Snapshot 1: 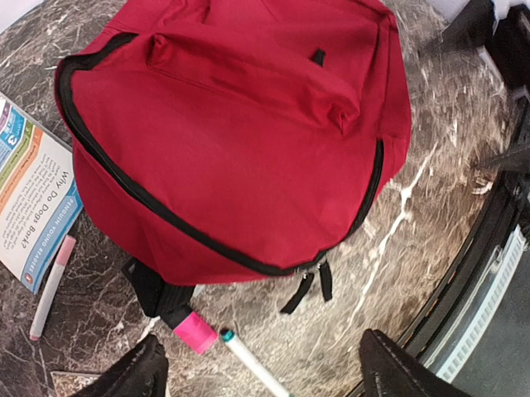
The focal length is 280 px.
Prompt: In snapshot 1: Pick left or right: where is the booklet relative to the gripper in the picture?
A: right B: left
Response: B

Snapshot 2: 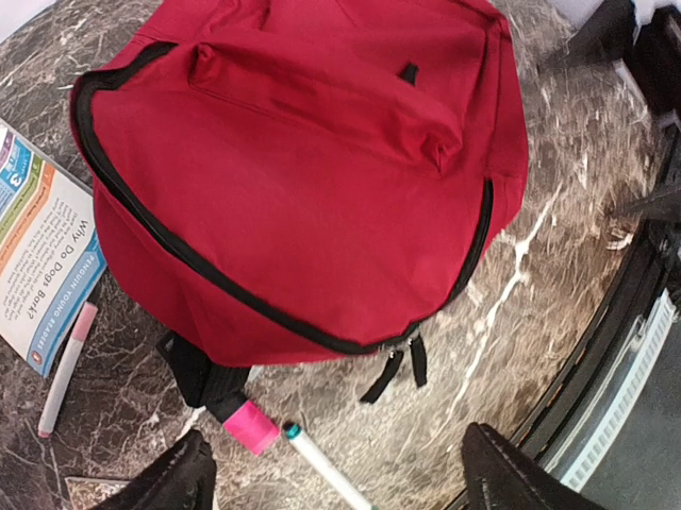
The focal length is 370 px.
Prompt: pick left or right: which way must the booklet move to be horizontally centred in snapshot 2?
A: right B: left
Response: A

